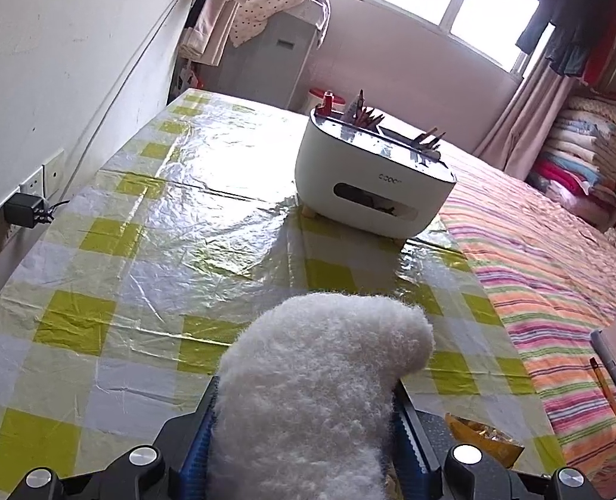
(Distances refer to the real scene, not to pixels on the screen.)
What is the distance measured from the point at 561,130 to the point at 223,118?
2747 millimetres

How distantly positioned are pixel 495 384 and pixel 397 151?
0.309 meters

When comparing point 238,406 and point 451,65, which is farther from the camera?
point 451,65

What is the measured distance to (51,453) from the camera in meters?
0.152

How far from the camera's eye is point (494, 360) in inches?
14.62

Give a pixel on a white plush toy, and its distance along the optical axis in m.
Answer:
(313, 431), 0.080 m

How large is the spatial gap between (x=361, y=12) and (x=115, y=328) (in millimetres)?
2604

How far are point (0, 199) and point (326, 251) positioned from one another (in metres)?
0.534

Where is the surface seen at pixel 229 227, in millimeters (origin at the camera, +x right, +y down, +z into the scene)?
(-86, -26, 402)

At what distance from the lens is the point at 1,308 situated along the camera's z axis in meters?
0.211

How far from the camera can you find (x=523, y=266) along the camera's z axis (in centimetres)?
64.2

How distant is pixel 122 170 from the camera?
42.7 centimetres

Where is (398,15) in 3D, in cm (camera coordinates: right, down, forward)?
(63.1, -167.6, 215.9)

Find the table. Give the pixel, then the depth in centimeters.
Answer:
(134, 276), 29.4 centimeters

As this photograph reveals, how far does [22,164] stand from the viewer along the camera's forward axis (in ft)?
1.623

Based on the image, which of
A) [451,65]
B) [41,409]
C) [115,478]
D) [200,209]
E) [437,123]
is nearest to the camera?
[115,478]

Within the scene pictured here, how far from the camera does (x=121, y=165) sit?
0.436m

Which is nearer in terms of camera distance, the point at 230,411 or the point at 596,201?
the point at 230,411

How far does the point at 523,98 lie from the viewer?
7.703ft
